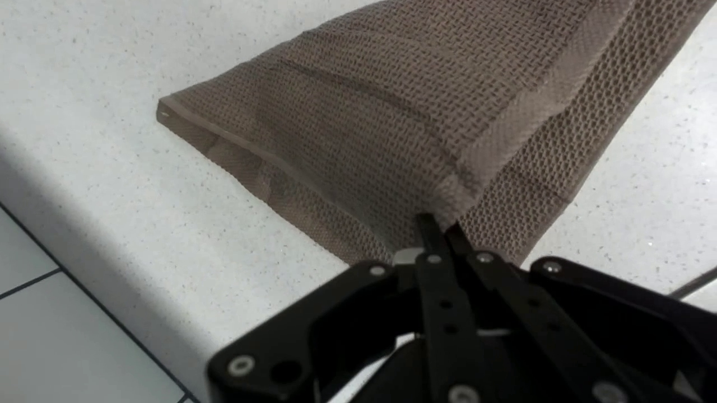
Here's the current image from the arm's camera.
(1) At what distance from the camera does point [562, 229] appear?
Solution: About 0.312 m
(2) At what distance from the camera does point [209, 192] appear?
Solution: About 0.388 m
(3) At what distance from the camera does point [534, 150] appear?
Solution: About 0.295 m
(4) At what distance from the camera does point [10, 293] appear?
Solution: About 0.414 m
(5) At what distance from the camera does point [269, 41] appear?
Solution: About 0.332 m
